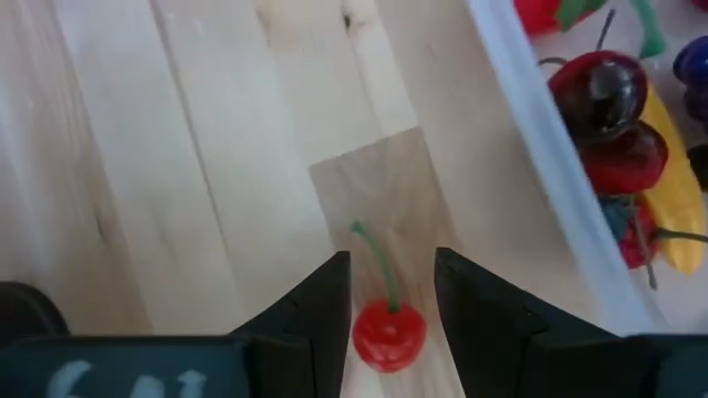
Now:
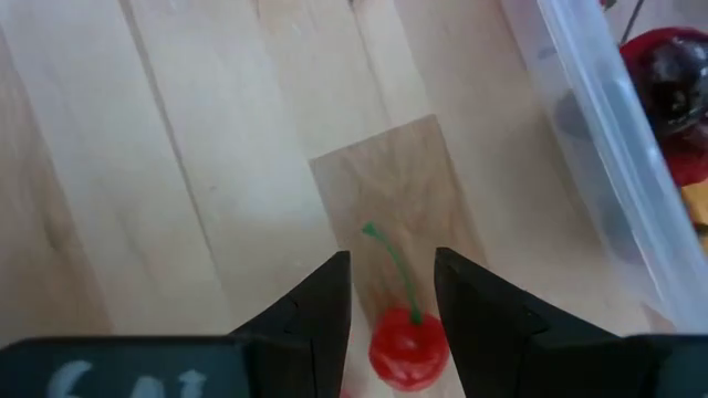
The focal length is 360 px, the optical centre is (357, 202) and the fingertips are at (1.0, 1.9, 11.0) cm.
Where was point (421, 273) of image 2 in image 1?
[403, 268]
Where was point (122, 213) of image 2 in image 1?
[155, 211]
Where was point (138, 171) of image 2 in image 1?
[169, 175]
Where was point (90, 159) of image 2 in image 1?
[132, 164]
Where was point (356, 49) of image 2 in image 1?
[351, 68]
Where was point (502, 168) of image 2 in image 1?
[479, 176]
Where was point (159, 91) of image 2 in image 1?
[187, 104]
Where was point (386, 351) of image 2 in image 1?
[367, 335]
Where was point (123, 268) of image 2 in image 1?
[156, 259]
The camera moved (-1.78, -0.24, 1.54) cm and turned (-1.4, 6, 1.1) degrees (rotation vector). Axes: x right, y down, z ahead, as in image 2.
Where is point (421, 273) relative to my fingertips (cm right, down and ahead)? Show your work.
In image 1: (403, 268)
Lens distortion: small
Corrected for the turn = (403, 268) rotated by (1.4, -6, -1.1) degrees = (366, 258)
Shift in x = 366 - 421 = -55 px
Pixels from centre = 366 - 357 = 9 px
Depth = (focal length * move right - pixels from centre * move ahead) / shift = (360 * (-1.78) - 9 * 1.54) / (-55) = (-640.8 - 13.86) / (-55) = -654.66 / (-55) = 11.9 cm
Right of the camera = (x - centre x) * depth / focal length = (421 - 357) * 11.9 / 360 = 2.1 cm
Down from the camera = (y - centre y) * depth / focal length = (273 - 202) * 11.9 / 360 = 2.3 cm
Offset = (right, down, depth) - fingertips = (2.1, 2.3, 11.9) - (1.0, 1.9, 11.0) = (1.1, 0.4, 0.9) cm
Would closing now pinch that exact spot? maybe
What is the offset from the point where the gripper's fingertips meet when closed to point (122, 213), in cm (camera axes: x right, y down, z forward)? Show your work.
In image 1: (155, 211)
Lens distortion: small
Corrected for the turn = (155, 211) rotated by (1.4, -6, -1.1) degrees = (102, 207)
Shift in x = 102 - 122 = -20 px
Pixels from centre = 102 - 357 = -255 px
Depth = (focal length * move right - pixels from centre * move ahead) / shift = (360 * (-1.78) - (-255) * 1.54) / (-20) = (-640.8 - (-392.7)) / (-20) = -248.1 / (-20) = 12.4 cm
Right of the camera = (x - centre x) * depth / focal length = (122 - 357) * 12.4 / 360 = -8.1 cm
Down from the camera = (y - centre y) * depth / focal length = (213 - 202) * 12.4 / 360 = 0.4 cm
Offset = (right, down, depth) - fingertips = (-8.1, 0.4, 12.4) - (1.0, 1.9, 11.0) = (-9.1, -1.5, 1.4) cm
Would closing now pinch that exact spot? no
